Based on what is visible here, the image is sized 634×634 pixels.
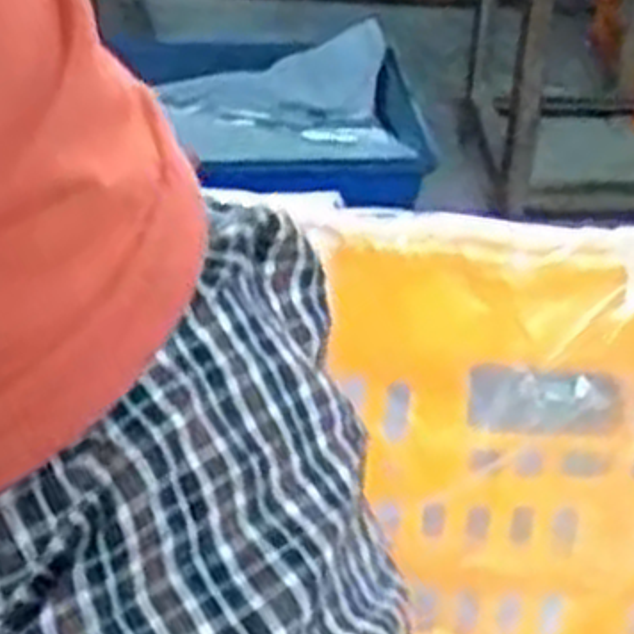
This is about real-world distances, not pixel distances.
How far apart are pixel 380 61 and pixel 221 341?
4.578ft

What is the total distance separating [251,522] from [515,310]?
136mm

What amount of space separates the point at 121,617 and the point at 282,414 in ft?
0.157

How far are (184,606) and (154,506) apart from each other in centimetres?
2.0

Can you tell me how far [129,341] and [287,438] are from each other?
4.1cm

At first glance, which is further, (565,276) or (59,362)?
(565,276)

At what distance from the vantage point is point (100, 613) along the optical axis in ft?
0.773

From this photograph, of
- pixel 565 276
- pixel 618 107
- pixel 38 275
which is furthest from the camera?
pixel 618 107

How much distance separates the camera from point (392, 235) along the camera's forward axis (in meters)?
0.365

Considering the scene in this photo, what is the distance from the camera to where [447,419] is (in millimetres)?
384

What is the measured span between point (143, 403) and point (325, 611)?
0.052 m

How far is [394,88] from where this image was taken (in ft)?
5.271

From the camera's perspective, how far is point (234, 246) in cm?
25.5

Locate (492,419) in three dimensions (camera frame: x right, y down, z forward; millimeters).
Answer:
(48, 28, 383)

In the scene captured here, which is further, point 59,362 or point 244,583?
point 244,583

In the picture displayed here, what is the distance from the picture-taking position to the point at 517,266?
363 mm

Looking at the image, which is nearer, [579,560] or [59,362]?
[59,362]

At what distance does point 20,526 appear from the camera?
22.8cm

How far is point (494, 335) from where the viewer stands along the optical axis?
37.0 centimetres

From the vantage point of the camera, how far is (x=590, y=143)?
1.715 metres

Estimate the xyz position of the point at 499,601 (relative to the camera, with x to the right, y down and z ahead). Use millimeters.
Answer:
(55, 85, 420)

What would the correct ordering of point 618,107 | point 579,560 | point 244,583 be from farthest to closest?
point 618,107 > point 579,560 > point 244,583

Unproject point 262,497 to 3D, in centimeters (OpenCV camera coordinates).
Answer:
(-1.0, 3.3, 25.4)
